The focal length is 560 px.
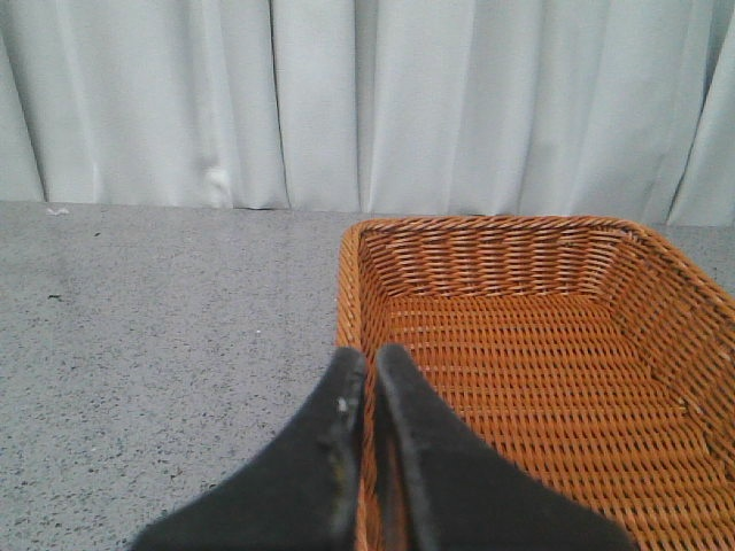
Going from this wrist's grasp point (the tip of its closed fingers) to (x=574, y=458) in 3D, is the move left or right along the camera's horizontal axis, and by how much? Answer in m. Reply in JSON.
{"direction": "right", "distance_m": 0.112}

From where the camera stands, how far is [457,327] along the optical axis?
1.363 ft

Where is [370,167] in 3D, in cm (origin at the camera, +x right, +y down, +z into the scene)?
(0.2, -9.5, 62.6)

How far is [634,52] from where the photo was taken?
1.772 feet

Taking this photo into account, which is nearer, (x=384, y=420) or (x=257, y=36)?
(x=384, y=420)

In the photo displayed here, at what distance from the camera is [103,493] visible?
296 millimetres

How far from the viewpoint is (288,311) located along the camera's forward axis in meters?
0.456

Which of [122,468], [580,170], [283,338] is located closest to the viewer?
[122,468]

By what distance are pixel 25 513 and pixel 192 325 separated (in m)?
0.174

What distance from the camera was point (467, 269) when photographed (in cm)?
45.8

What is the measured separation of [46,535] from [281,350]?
0.177m

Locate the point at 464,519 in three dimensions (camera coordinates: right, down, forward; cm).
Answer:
(0.9, 2.6, 5.5)

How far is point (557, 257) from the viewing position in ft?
1.508

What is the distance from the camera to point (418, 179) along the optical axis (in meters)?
0.626

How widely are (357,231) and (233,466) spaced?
0.638 ft

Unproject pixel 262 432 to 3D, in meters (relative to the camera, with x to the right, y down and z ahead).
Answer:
(-0.063, 0.107, 0.337)

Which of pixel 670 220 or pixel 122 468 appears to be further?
pixel 670 220

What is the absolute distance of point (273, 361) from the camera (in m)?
0.398

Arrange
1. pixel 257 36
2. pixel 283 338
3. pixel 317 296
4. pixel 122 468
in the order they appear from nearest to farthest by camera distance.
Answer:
1. pixel 122 468
2. pixel 283 338
3. pixel 317 296
4. pixel 257 36

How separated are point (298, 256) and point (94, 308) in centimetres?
18.0

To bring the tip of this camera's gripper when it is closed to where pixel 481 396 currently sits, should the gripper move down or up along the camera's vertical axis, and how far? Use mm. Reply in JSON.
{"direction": "down", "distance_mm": 56}

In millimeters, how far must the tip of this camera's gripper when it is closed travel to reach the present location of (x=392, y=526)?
34

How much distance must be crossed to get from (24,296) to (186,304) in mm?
134

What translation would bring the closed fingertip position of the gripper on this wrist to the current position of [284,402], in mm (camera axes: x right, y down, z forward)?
(-53, 62, 245)

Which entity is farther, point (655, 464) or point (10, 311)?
point (10, 311)

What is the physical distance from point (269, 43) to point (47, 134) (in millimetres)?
279

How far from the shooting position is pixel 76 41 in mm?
573
